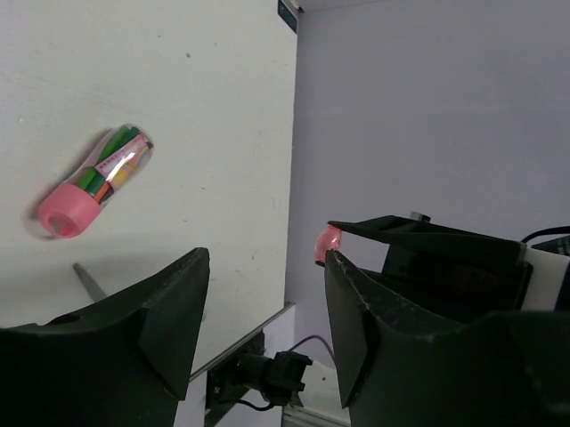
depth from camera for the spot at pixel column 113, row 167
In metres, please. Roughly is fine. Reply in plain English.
0.34m, roughly.

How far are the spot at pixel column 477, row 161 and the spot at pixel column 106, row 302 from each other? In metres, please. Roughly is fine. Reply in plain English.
Looks like 0.81m.

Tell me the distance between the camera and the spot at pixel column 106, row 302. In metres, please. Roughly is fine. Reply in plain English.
Close to 0.09m.

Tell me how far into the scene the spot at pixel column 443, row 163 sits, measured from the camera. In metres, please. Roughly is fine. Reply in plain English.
0.76m, roughly.

